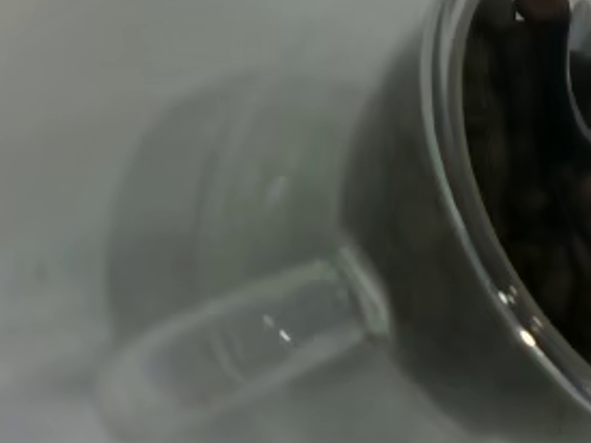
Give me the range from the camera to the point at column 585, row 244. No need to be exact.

7 inches.

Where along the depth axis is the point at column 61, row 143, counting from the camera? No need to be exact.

9 inches.

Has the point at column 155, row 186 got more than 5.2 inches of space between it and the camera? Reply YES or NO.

YES.

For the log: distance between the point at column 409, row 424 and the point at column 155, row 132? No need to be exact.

3 inches.

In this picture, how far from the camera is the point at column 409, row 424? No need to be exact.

10 inches.

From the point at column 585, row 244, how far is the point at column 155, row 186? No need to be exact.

3 inches.

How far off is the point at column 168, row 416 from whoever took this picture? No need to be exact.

9 inches.

